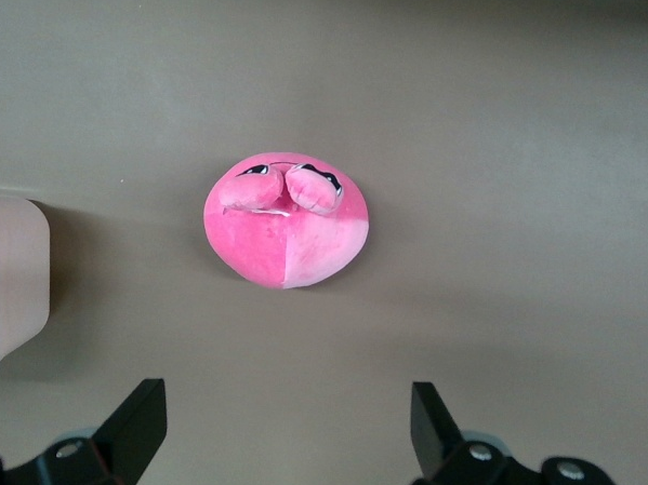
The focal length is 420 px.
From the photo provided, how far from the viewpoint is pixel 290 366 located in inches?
22.94

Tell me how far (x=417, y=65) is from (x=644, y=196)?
1.145ft

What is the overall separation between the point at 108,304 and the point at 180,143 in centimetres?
24.1

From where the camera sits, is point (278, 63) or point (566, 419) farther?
point (566, 419)

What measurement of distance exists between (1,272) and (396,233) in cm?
45.3

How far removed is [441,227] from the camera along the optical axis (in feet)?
1.828

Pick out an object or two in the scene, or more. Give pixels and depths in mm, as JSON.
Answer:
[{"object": "toy", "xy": [286, 223], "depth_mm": 415}]

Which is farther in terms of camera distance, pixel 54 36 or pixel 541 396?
pixel 541 396

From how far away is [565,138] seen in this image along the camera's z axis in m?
0.542

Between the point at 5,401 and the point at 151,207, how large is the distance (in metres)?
0.355

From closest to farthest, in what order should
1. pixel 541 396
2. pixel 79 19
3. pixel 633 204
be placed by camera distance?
pixel 79 19, pixel 633 204, pixel 541 396

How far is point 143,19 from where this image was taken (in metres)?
0.517

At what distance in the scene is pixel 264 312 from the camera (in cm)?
57.2

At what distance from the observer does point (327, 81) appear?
0.530m

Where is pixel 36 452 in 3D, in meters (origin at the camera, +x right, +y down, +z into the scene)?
(-0.416, 0.304, 0.598)

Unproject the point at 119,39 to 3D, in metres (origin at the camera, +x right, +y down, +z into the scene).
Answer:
(-0.258, -0.257, 0.520)

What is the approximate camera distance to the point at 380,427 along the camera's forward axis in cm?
59.7

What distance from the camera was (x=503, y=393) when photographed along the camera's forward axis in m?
0.591
